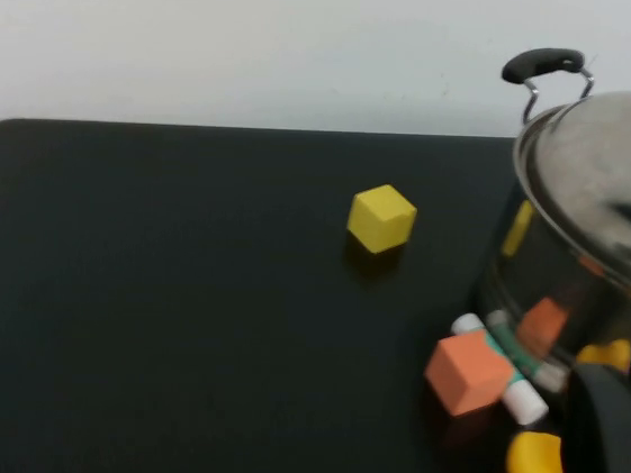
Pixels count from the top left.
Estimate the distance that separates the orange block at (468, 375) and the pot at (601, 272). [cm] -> Around 10.2 cm, point to point.
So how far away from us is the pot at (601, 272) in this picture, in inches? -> Roughly 15.2 in from the viewpoint.
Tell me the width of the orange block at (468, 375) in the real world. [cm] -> Best guess: 4.8 cm.
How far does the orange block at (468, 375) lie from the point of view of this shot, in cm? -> About 42.2 cm.
